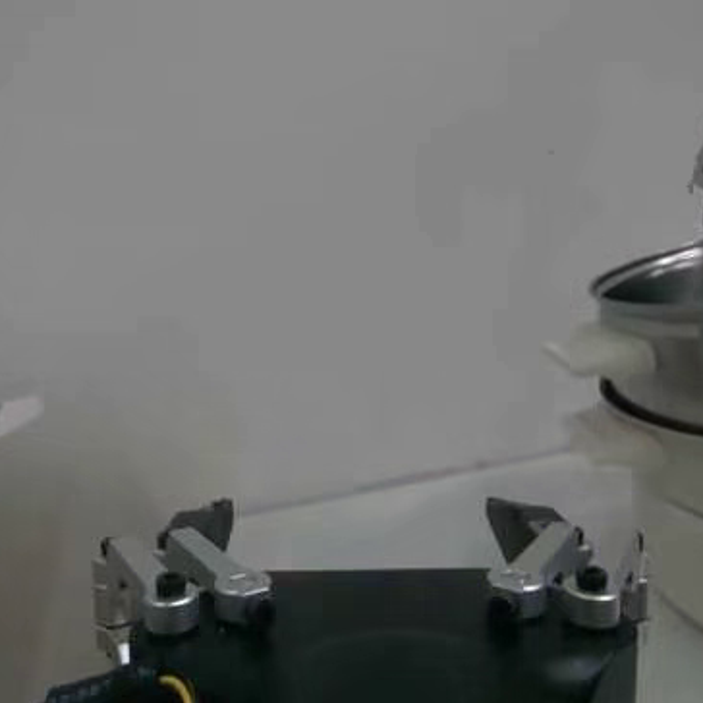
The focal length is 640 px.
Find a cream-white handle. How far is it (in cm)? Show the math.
Location: (607, 354)
Opposite edges: (547, 345), (653, 356)
Size in pixels = √((653 - 547)² + (356 - 345)²) = 107 px
True size ≈ 6.9 cm
Depth = focal length · true size / size in pixels = 640 · 6.9 / 107 = 41.3 cm
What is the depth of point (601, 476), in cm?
64.7
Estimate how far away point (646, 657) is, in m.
0.394
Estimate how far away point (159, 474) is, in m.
0.784
